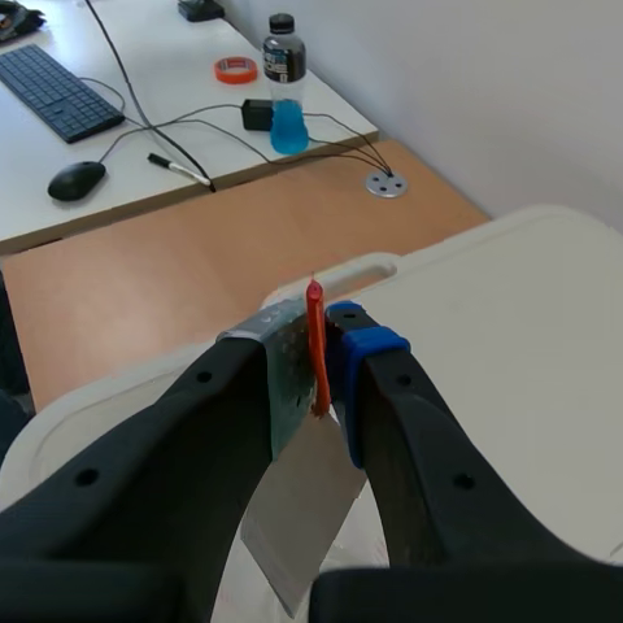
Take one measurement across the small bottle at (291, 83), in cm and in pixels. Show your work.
Real size ≈ 5.3 cm
Edges: (271, 84), (303, 83)
Apparent size = √((303 − 271)² + (84 − 83)²) = 32 px
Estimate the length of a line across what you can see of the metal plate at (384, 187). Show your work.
Real size ≈ 7.0 cm
Edges: (366, 184), (406, 184)
Apparent size = 406 − 366 = 40 px
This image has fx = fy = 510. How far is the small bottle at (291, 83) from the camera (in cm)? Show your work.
Depth = focal length × real size ÷ apparent size = 510 × 5.3 ÷ 32 = 84.5 cm
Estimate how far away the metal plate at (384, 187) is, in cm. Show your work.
Depth = focal length × real size ÷ apparent size = 510 × 7.0 ÷ 40 = 89.2 cm
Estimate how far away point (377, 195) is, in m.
0.860
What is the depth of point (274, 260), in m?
0.747
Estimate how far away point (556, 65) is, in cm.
63.4
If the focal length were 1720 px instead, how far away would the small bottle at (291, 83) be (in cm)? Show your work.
Depth = focal length × real size ÷ apparent size = 1720 × 5.3 ÷ 32 = 284.9 cm
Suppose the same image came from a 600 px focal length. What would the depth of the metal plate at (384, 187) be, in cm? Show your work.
Depth = focal length × real size ÷ apparent size = 600 × 7.0 ÷ 40 = 105.0 cm
